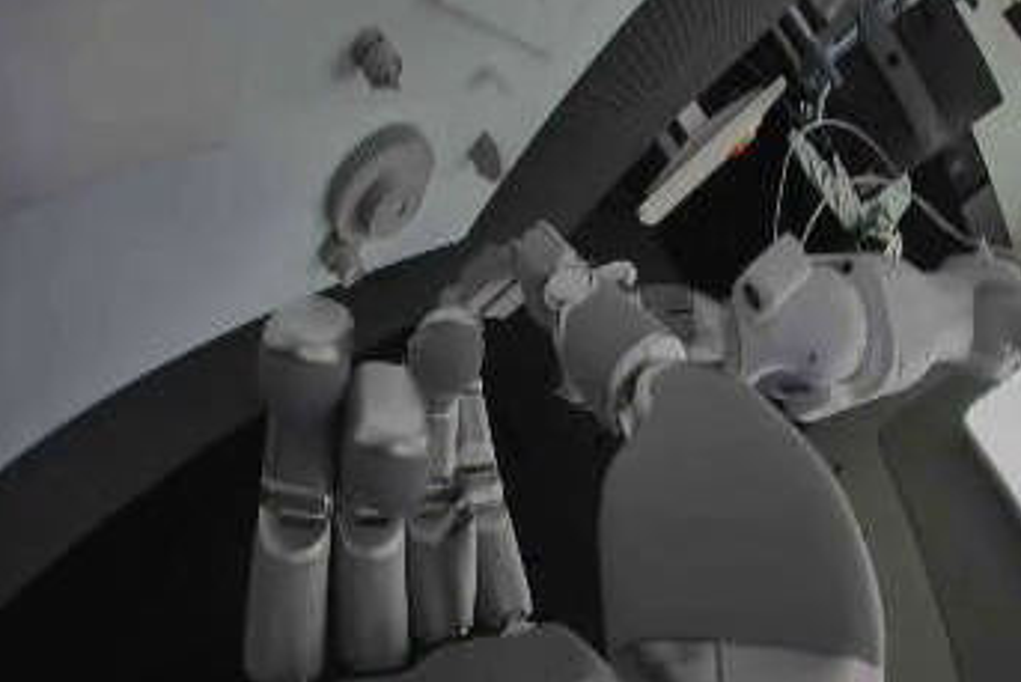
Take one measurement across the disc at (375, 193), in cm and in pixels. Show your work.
True size ≈ 5.3 cm
Edge pixels: (352, 239), (407, 130)
Size in the image = sqrt((407 - 352)^2 + (239 - 130)^2) = 122 px
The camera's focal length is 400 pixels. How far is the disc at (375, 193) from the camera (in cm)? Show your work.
Depth = focal length * true size / size in the image = 400 * 5.3 / 122 = 17.4 cm
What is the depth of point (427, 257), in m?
0.343
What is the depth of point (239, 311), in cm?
17.6
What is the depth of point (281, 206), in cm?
14.9
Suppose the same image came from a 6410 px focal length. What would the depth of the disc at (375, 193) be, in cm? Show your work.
Depth = focal length * true size / size in the image = 6410 * 5.3 / 122 = 278.5 cm
